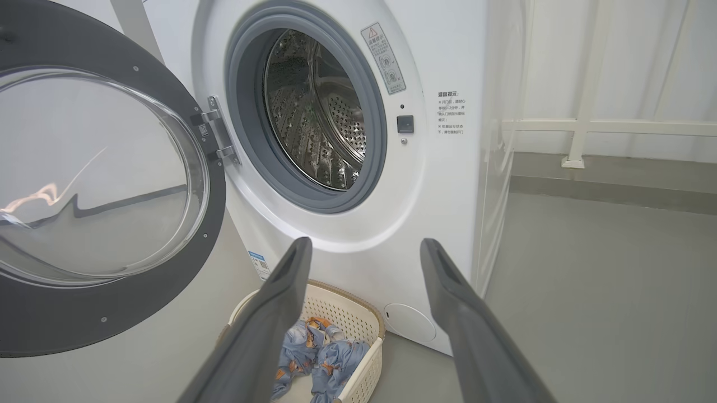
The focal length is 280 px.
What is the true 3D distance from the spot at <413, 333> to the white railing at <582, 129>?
38.8 inches

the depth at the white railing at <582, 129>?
38.0 inches

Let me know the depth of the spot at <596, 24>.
32.0 inches

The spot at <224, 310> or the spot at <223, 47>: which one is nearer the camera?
The spot at <223, 47>

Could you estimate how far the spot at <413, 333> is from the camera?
22.0 inches

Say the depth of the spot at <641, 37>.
31.0 inches

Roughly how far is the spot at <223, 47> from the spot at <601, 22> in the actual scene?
42.9 inches

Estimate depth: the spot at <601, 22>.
31.5 inches

